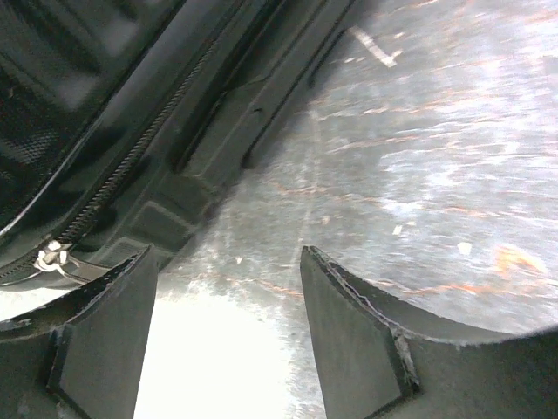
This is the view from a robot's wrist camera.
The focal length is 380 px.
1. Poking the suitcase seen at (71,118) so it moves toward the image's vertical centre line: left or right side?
left
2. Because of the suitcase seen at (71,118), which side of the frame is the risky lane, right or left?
left
